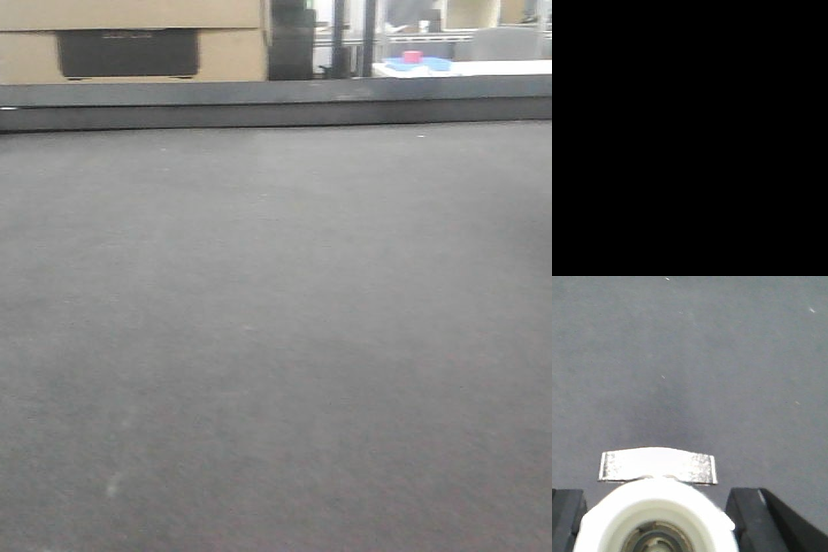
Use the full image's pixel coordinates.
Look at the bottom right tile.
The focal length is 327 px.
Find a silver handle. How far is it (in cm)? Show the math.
Location: (658, 466)
Edges: (600, 463), (715, 466)
Apparent span = √((715 - 600)² + (466 - 463)²) = 115 px
True span ≈ 4.9 cm
Depth = focal length · true span / apparent span = 327 · 4.9 / 115 = 13.9 cm
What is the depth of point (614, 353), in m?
0.616
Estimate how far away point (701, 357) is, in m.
0.620
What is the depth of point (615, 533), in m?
0.094
